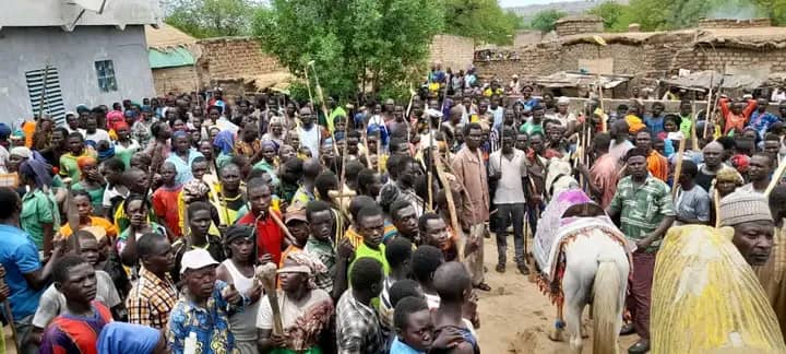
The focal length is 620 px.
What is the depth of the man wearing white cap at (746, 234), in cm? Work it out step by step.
Opposite edges: (753, 191), (753, 268)
Real size ≈ 32.4 cm
Size in pixels = 268 - 191 = 77 px
Depth = focal length · real size / size in pixels = 620 · 32.4 / 77 = 260.9 cm
